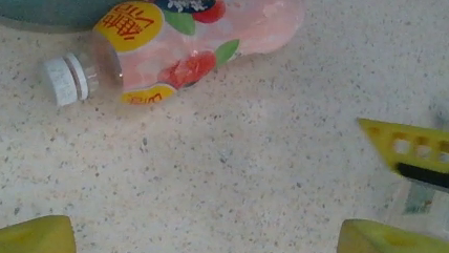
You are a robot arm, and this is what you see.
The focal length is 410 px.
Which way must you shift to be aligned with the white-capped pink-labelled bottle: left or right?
Confirmed: left.

